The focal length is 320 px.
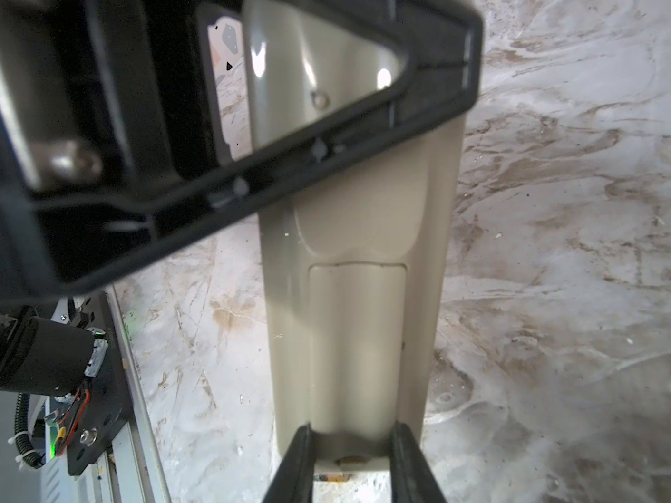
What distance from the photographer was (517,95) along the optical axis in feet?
0.73

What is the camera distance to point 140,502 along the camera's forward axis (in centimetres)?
24.2

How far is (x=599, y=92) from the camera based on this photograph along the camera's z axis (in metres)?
0.19

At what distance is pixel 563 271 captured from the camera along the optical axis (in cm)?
15.9

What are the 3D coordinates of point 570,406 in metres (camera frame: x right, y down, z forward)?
(0.104, 0.064, 0.135)

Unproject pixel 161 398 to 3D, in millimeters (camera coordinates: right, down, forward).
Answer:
(-148, 118, 280)

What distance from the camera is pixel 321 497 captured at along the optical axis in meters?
0.17

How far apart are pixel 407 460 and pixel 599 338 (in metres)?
0.12

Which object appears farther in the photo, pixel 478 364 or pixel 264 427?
pixel 264 427

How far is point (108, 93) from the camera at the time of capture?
0.05 metres

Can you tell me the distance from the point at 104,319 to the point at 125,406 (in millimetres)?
124

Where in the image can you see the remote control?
(358,224)

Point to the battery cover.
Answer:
(355,332)

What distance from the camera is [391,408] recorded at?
86mm

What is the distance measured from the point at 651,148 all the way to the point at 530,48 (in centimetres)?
11.6

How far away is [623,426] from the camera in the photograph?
0.405ft

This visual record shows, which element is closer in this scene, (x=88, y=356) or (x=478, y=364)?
(x=478, y=364)

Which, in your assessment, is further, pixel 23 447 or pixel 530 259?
pixel 23 447

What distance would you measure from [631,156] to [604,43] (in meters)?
0.09
